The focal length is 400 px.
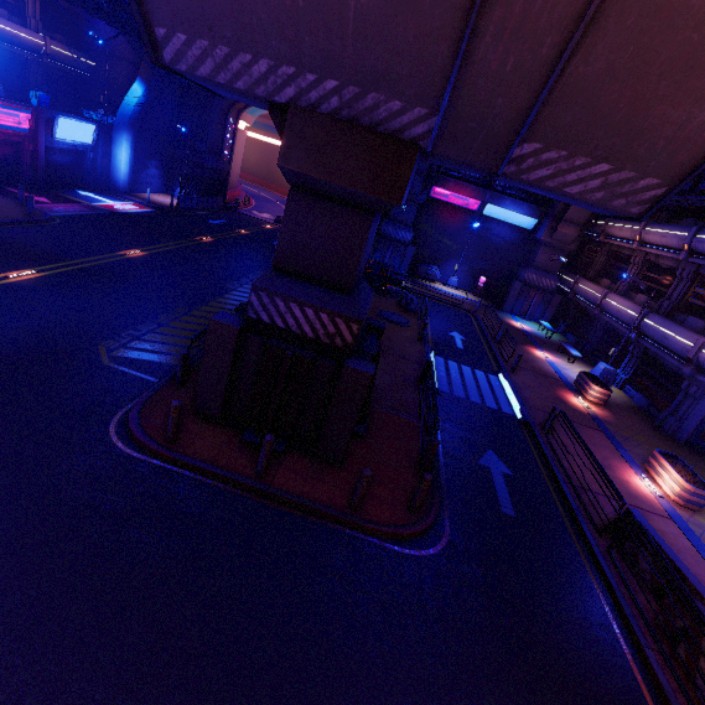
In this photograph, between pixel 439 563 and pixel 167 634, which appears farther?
pixel 439 563

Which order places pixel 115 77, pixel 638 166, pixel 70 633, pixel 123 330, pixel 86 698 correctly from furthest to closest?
pixel 115 77 → pixel 123 330 → pixel 638 166 → pixel 70 633 → pixel 86 698

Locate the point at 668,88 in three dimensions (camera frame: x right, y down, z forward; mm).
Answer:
(4526, -3789, 5616)

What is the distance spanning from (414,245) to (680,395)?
22.3 meters

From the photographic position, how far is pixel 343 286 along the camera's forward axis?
367 inches

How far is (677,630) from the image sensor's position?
781 centimetres

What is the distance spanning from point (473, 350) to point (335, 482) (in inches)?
606

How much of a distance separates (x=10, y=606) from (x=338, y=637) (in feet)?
15.8

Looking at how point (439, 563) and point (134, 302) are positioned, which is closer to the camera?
point (439, 563)

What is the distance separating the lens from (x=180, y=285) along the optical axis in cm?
1817

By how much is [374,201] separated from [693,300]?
21135 millimetres

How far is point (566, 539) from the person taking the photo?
34.2 feet

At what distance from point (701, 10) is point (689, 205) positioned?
18591mm

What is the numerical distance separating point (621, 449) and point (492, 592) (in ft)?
36.3

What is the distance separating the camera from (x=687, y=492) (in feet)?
43.1

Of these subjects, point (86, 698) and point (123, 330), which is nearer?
point (86, 698)

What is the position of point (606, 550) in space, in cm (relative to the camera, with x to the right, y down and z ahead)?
(647, 503, 1020)

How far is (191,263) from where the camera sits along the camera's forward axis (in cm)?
2151

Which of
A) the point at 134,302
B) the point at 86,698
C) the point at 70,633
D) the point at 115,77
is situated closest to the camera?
the point at 86,698

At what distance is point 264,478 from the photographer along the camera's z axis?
8911mm

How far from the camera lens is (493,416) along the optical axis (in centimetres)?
1563

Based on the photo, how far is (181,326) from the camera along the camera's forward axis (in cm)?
1463

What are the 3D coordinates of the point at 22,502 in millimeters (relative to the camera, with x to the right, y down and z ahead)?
(-5789, 2622, 7007)
